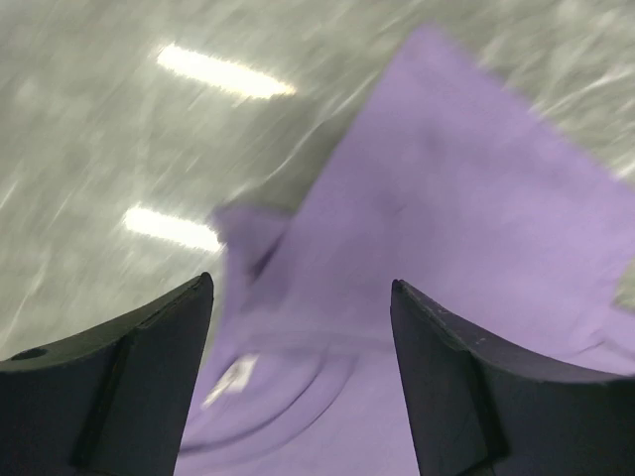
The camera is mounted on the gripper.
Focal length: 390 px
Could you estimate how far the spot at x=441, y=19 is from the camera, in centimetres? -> 19 cm.
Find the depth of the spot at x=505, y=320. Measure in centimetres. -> 24 cm.
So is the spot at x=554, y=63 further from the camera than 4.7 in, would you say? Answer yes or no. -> Yes.
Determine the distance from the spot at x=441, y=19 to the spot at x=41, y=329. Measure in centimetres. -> 28 cm.
